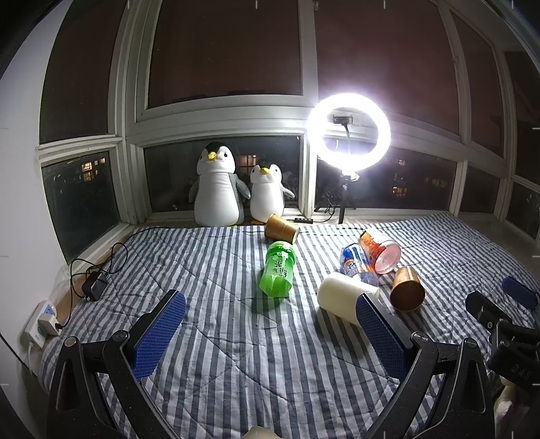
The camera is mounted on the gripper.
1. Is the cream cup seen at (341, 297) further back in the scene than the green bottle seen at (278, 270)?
no
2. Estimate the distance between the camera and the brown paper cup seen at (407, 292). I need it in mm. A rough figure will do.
331
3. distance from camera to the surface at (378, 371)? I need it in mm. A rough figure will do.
224
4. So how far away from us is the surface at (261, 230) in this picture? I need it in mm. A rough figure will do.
654
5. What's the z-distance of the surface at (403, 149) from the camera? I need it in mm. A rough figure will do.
735
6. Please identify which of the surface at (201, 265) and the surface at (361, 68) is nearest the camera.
surface at (201, 265)
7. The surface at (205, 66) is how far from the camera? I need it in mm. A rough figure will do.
551
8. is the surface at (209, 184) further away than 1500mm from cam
no
